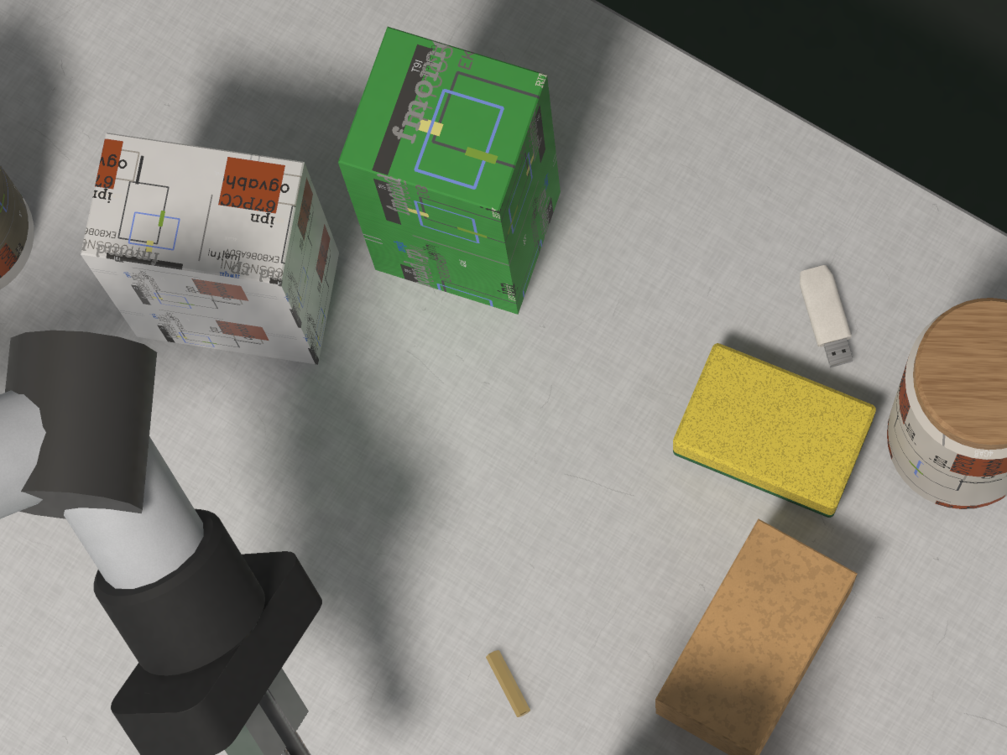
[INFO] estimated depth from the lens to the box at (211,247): 1.4 m
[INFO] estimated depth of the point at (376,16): 1.6 m
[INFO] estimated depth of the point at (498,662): 1.5 m
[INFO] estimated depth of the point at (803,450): 1.5 m
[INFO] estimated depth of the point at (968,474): 1.4 m
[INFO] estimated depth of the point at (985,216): 2.2 m
